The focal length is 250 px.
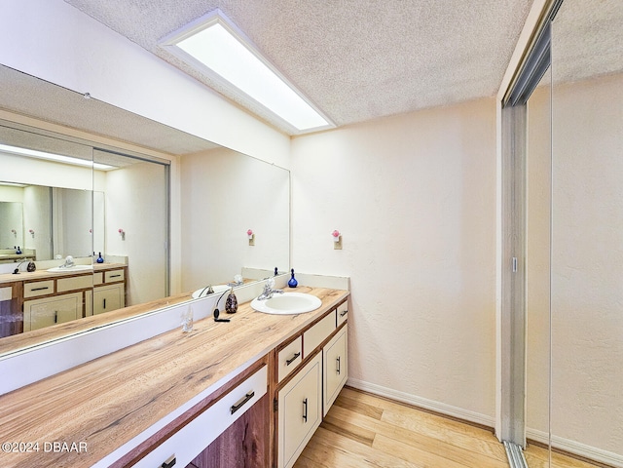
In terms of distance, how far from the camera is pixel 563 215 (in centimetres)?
105

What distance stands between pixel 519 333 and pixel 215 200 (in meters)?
2.14

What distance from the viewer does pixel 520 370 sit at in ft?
4.93

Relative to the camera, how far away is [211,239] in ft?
5.59

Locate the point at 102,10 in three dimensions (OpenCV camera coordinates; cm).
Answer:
(-87, -93, 102)

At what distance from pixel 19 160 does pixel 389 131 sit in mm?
2087

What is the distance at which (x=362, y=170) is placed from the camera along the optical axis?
207 centimetres

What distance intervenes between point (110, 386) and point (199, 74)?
156 centimetres

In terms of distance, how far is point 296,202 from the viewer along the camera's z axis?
92.9 inches

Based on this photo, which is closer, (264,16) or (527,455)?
(264,16)

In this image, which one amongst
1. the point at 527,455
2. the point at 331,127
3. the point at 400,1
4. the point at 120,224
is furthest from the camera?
the point at 331,127

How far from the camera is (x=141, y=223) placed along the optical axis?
1293 mm

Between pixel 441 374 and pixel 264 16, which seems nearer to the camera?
pixel 264 16

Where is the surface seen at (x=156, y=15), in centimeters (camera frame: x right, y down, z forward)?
(-67, -94, 106)

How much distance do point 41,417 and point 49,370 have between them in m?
0.28

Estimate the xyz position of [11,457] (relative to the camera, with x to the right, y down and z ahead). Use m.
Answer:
(-0.70, 0.52, 0.57)

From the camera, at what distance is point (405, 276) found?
1.93 metres

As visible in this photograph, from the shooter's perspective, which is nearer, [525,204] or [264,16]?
[264,16]

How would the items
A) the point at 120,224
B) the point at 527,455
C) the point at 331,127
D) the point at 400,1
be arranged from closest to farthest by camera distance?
the point at 400,1 < the point at 120,224 < the point at 527,455 < the point at 331,127

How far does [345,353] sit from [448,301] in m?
0.90

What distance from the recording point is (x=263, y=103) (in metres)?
1.76

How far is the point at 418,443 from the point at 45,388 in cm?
193

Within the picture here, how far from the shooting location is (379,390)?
202cm
